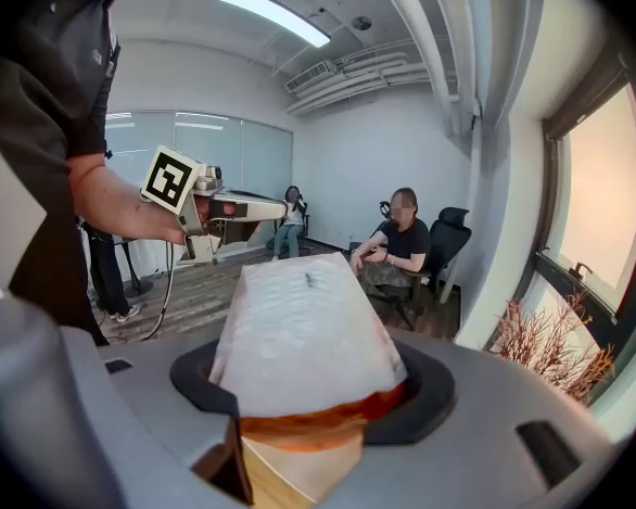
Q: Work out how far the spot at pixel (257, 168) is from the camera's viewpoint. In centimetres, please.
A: 266.1 centimetres.
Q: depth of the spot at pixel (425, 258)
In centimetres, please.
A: 105.9 centimetres.
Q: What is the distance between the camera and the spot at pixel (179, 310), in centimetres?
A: 136.3 centimetres.
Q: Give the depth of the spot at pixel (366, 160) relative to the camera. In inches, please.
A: 90.9 inches.
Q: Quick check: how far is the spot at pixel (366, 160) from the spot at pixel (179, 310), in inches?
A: 125.8 inches.
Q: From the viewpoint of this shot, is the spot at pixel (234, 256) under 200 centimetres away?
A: No.
